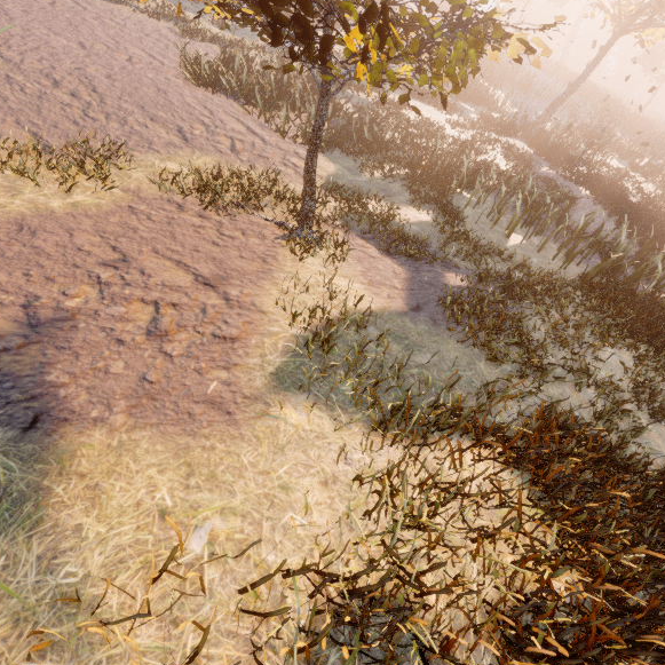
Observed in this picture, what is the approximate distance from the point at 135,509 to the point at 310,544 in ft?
4.33

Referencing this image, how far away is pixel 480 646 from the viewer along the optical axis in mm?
2579

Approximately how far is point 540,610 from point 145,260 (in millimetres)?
5973

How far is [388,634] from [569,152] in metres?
26.0

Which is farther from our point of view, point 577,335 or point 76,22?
point 76,22

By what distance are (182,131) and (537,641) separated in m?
11.2

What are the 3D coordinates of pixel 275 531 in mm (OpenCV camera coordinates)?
(-439, 1529, 2775)

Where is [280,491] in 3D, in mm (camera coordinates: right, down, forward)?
(-432, 1337, 3043)

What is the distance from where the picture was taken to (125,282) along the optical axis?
4834mm

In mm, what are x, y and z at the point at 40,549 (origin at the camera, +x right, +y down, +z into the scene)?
(-1877, 1400, 2317)

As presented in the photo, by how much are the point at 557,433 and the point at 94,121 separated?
10.8 m

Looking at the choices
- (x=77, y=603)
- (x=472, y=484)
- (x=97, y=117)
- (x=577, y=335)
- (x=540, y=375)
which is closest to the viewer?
(x=77, y=603)

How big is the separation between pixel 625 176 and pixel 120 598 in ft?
98.3

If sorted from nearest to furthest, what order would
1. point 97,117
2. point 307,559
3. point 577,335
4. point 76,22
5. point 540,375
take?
point 307,559
point 540,375
point 577,335
point 97,117
point 76,22

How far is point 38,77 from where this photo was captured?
851cm

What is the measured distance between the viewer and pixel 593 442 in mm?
5154

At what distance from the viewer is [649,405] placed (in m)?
6.92

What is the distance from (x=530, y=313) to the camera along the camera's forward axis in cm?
732

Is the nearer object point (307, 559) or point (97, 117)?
point (307, 559)

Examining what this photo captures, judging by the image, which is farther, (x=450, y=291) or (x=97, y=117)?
(x=97, y=117)

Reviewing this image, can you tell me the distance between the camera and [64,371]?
11.4ft

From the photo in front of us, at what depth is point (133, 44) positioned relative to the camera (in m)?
12.4

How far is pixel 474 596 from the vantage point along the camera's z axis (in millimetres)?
2827
